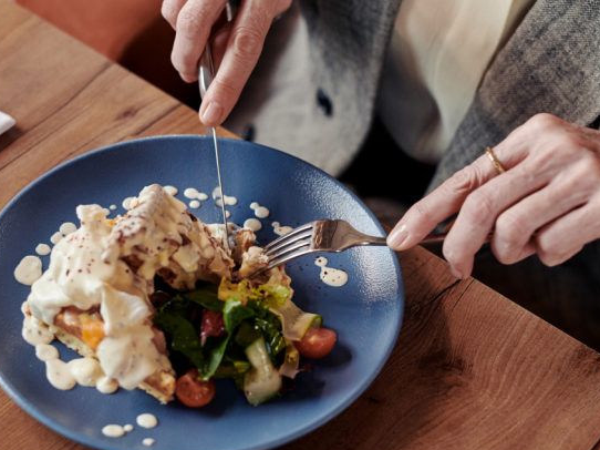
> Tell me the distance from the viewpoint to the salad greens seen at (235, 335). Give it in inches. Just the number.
18.1
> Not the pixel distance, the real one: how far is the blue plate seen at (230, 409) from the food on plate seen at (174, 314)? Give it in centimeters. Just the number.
6.8
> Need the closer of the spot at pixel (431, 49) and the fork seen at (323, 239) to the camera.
fork seen at (323, 239)
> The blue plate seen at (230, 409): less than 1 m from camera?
yes
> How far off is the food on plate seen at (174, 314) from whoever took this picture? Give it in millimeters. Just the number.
475
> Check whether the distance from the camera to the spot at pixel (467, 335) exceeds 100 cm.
no
